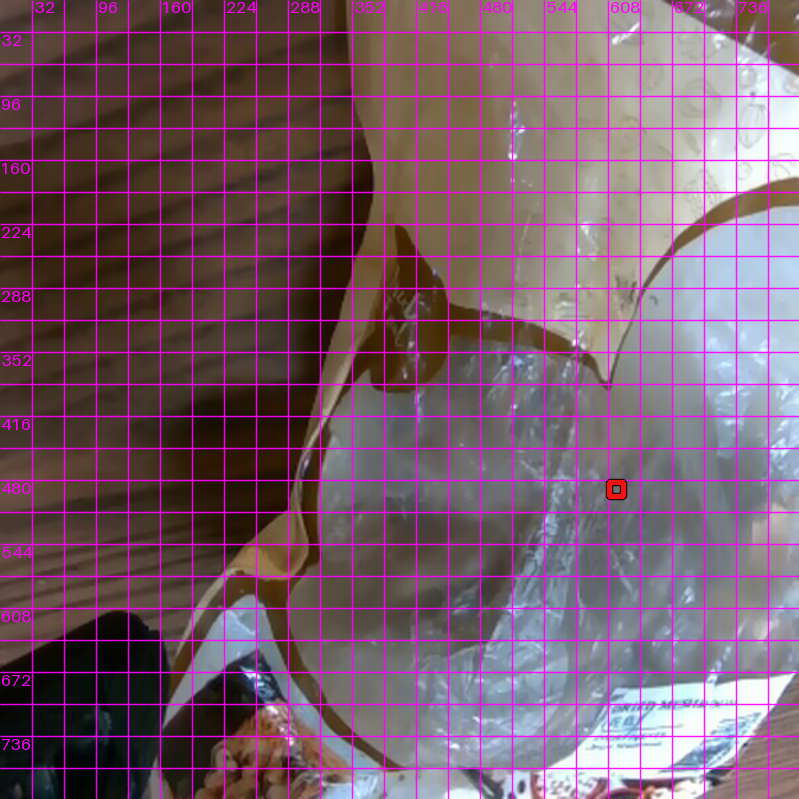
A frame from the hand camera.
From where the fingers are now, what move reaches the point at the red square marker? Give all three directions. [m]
0.018 m to the right, 0.011 m up and 0.023 m forward
